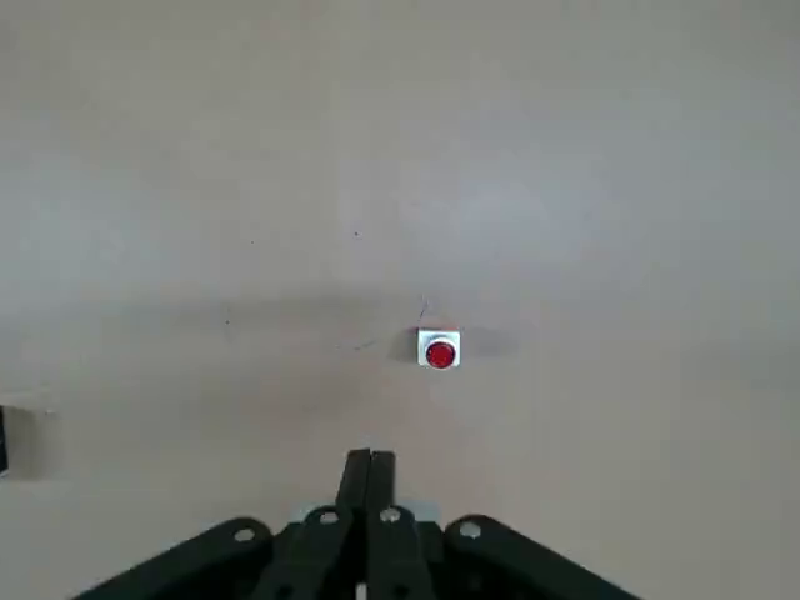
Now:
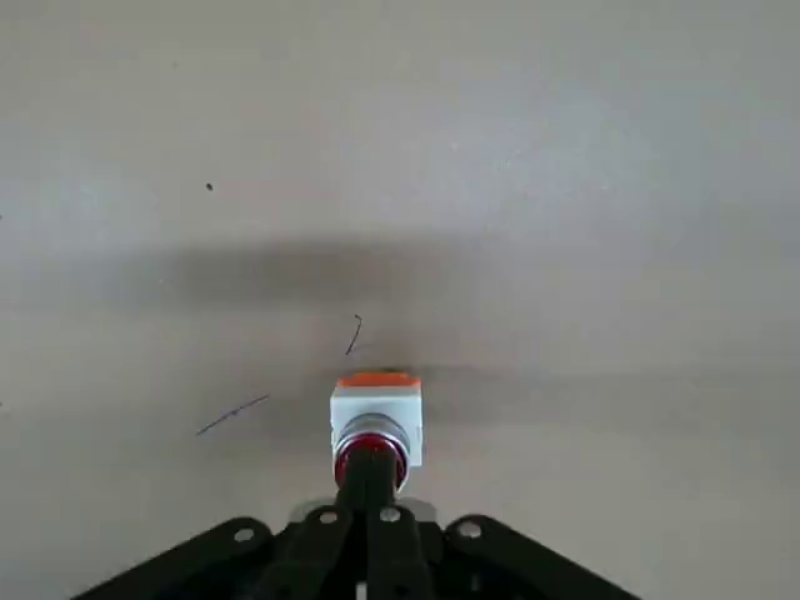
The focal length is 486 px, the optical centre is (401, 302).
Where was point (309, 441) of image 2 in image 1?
[397, 365]
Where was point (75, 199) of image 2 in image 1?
[289, 239]
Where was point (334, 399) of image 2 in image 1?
[420, 333]
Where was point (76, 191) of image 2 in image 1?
[290, 235]
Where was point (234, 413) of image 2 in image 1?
[359, 349]
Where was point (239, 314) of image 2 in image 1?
[366, 298]
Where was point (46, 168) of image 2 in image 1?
[277, 223]
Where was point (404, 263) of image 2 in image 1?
[449, 275]
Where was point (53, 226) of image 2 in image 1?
[276, 252]
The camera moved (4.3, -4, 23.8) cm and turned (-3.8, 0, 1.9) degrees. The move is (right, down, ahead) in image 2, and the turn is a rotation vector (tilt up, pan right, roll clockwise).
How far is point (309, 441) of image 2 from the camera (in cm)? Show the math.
Same point in image 1: (397, 365)
Lens distortion: small
Without the rotation = (397, 365) rotated by (3.8, 0, -1.9) degrees = (399, 333)
Shift in y = 333 - 441 = -108 px
Pixels from centre = 333 - 302 = 31 px
Depth = (focal length * move down - pixels from centre * move ahead) / shift = (486 * (-4) - 31 * 23.8) / (-108) = (-1944 - 737.8) / (-108) = -2681.8 / (-108) = 24.8 cm
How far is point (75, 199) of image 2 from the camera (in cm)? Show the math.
Same point in image 1: (289, 239)
Lens distortion: small
Without the rotation = (289, 239) rotated by (3.8, 0, -1.9) degrees = (285, 210)
Shift in x = 285 - 75 = 210 px
Pixels from centre = 285 - 401 = -116 px
Depth = (focal length * move right - pixels from centre * move ahead) / shift = (486 * 4.3 - (-116) * 23.8) / 210 = (2089.8 - (-2760.8)) / 210 = 4850.6 / 210 = 23.1 cm
